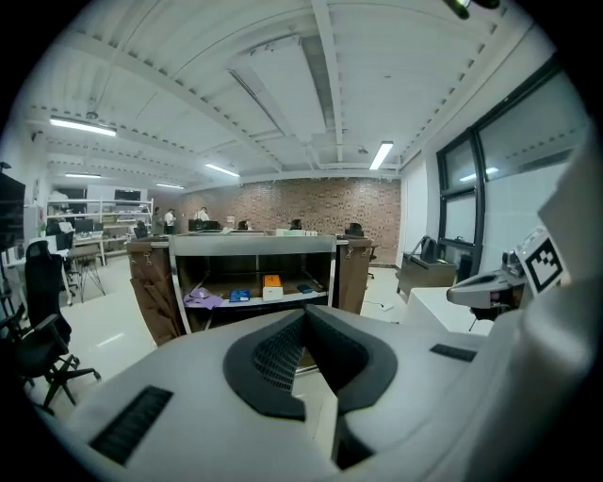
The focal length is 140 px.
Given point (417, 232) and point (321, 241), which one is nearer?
point (321, 241)

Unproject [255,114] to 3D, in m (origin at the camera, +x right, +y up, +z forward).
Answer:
(-0.767, 2.035, 1.783)

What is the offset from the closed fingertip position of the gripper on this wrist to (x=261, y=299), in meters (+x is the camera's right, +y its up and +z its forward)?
(-0.204, -0.226, 0.510)

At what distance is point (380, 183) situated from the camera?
3.60 meters

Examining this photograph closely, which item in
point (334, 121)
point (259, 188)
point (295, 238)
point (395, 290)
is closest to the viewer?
point (295, 238)

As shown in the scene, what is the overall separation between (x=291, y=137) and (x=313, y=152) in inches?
21.57

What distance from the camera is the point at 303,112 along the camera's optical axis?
1.43 m

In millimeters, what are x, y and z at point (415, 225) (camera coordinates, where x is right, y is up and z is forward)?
(2506, 330, 2679)

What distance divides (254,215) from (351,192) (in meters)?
3.03

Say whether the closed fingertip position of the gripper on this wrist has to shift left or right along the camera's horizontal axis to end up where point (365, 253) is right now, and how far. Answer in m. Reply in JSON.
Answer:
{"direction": "right", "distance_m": 0.358}

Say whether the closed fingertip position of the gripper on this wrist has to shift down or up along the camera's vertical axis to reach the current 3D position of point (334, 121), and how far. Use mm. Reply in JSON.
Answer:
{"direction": "up", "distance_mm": 2040}

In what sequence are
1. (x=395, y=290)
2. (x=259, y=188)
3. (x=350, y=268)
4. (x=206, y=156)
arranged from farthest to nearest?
(x=259, y=188)
(x=206, y=156)
(x=395, y=290)
(x=350, y=268)

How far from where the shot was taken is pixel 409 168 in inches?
111.79

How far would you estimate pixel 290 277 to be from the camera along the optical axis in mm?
946

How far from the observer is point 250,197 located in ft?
14.33

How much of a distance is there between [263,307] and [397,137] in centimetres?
360.0

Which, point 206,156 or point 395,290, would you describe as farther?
point 206,156

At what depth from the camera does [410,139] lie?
2150 millimetres

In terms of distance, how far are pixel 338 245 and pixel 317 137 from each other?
2.66 meters

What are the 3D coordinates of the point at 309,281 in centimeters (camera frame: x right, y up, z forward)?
(3.9, -26.1, 88.4)

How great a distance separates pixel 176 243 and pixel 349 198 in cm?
399.4

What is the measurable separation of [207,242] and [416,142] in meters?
3.78

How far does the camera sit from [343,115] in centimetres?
182.0

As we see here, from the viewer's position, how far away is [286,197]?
13.641 feet

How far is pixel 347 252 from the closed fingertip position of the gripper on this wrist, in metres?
0.69

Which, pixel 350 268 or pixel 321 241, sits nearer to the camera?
pixel 321 241

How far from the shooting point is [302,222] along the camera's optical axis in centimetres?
412.5
